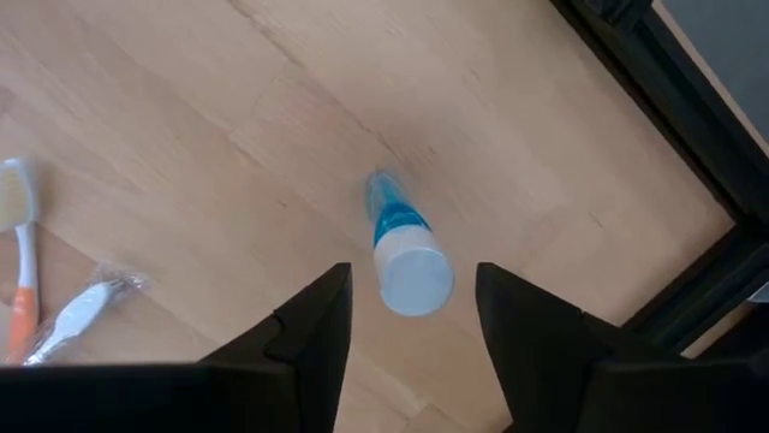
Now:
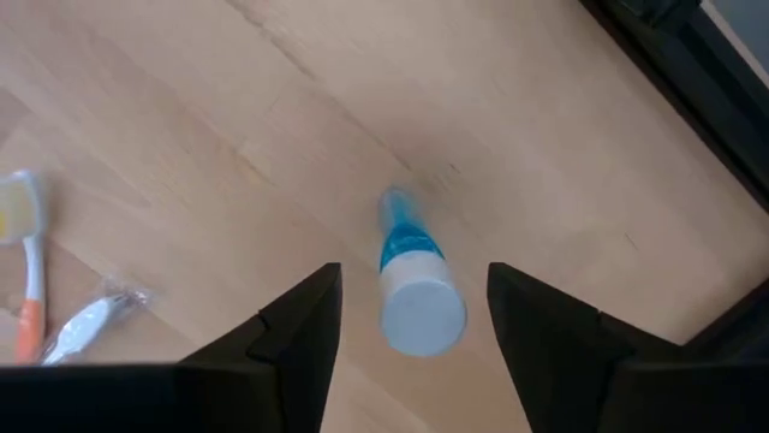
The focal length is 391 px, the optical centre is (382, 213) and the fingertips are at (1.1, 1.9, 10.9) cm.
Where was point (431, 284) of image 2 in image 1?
[421, 251]
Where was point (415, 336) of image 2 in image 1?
[408, 296]
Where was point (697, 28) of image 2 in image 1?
[649, 25]
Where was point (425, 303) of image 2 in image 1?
[417, 268]
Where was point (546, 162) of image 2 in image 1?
[518, 147]
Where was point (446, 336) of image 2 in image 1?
[437, 296]
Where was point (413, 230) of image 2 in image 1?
[402, 207]
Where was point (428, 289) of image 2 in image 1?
[419, 256]
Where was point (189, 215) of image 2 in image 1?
[182, 201]
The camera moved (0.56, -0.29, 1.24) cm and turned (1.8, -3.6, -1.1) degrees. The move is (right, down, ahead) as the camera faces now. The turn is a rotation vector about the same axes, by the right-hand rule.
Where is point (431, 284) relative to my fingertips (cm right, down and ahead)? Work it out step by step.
In image 1: (421, 251)
Lens distortion: small
With the camera's turn undone = (421, 251) rotated by (-1.8, 3.6, 1.1) degrees = (445, 265)
Shift in y = 265 - 284 = -19 px
Pixels from centre = 265 - 213 = 52 px
Depth = (focal length * move down - pixels from centre * move ahead) / shift = (391 * (-0.29) - 52 * 1.24) / (-19) = (-113.39 - 64.48) / (-19) = -177.87 / (-19) = 9.4 cm
Right of the camera = (x - centre x) * depth / focal length = (431 - 382) * 9.4 / 391 = 1.2 cm
Down from the camera = (y - centre y) * depth / focal length = (284 - 213) * 9.4 / 391 = 1.7 cm
Offset = (right, down, depth) - fingertips = (1.2, 1.7, 9.4) - (1.1, 1.9, 10.9) = (0.1, -0.2, -1.5) cm
If I closed now, would that point be between the fingertips? yes
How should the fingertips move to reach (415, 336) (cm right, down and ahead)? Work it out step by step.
In image 1: (408, 296)
Lens distortion: small
With the camera's turn undone = (408, 296) rotated by (-1.8, 3.6, 1.1) degrees = (431, 310)
Shift in y = 310 - 336 = -26 px
Pixels from centre = 310 - 213 = 97 px
Depth = (focal length * move down - pixels from centre * move ahead) / shift = (391 * (-0.29) - 97 * 1.24) / (-26) = (-113.39 - 120.28) / (-26) = -233.67 / (-26) = 9.0 cm
Right of the camera = (x - centre x) * depth / focal length = (415 - 382) * 9.0 / 391 = 0.8 cm
Down from the camera = (y - centre y) * depth / focal length = (336 - 213) * 9.0 / 391 = 2.8 cm
Offset = (right, down, depth) - fingertips = (0.8, 2.8, 9.0) - (1.1, 1.9, 10.9) = (-0.3, 0.9, -1.9) cm
If I closed now, would that point be between the fingertips? yes
